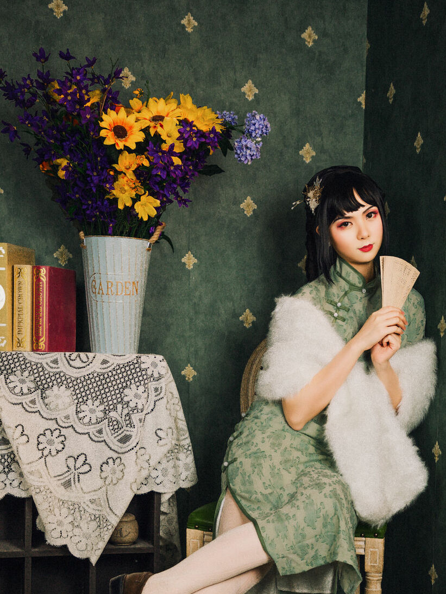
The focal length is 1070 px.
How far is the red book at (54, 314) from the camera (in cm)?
274.0
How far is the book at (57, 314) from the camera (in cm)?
274.0
